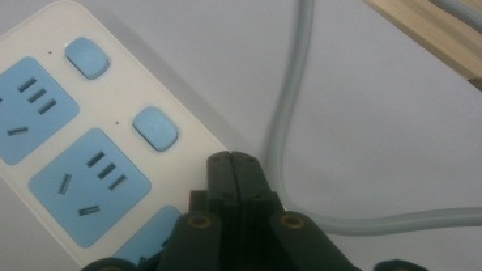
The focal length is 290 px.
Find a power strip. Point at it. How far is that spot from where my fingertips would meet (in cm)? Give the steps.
Where the fingertips would meet: pixel (227, 173), depth ≈ 11.2 cm
Power strip: pixel (90, 140), depth ≈ 11.2 cm
Forward = object depth − fingertip depth = 11.2 − 11.2 = 0.0 cm
Right of the fingertips ≈ -5.4 cm
Down from the fingertips ≈ -1.3 cm
Distance = √(forward² + right² + down²) = √(0.0² + (-5.4)² + (-1.3)²) = 5.6 cm
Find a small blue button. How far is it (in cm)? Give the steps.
Position in the image: (86, 55)
Edges: (71, 41), (102, 72)
Apparent size = √((102 − 71)² + (72 − 41)²) = 44 px
True size ≈ 1.9 cm
Depth = focal length × true size ÷ apparent size = 290 × 1.9 ÷ 44 = 12.5 cm
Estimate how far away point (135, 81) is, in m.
0.119
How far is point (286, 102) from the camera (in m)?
0.154
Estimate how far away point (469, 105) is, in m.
0.168
